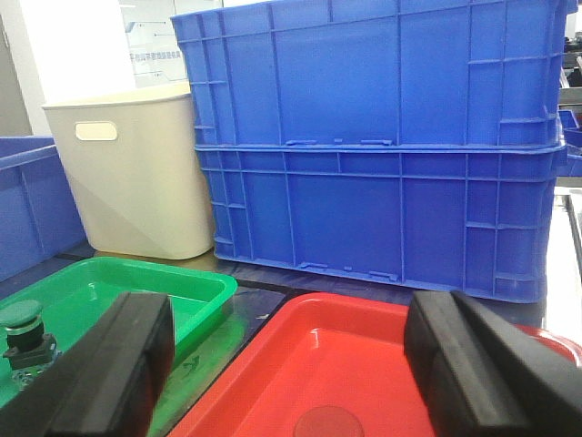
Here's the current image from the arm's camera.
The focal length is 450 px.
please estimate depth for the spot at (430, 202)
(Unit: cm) 47.7 centimetres
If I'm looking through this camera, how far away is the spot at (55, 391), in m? 0.077 metres
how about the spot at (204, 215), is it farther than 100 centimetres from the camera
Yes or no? No
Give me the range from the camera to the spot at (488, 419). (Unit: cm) 7.2 centimetres
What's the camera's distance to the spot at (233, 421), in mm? 349 millimetres
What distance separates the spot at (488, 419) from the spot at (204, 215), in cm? 59.7 centimetres
